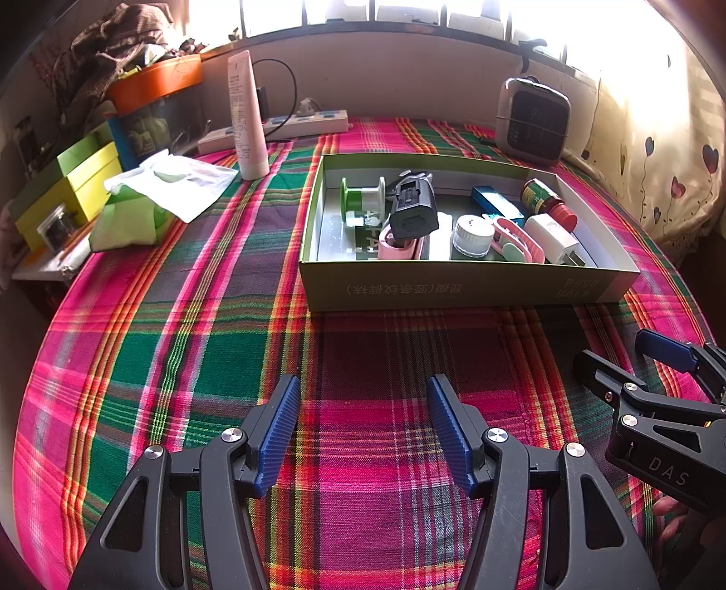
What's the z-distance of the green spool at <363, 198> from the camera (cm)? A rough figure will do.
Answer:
Roughly 19 cm.
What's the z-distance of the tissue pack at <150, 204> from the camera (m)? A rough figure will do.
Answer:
Roughly 0.18 m.
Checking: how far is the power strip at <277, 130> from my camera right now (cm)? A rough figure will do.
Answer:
Roughly 36 cm.
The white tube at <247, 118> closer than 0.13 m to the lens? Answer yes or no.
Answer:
No.
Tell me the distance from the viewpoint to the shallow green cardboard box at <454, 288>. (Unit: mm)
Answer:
Roughly 138 mm.
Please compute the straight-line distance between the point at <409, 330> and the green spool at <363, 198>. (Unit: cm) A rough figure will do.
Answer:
Roughly 10 cm.
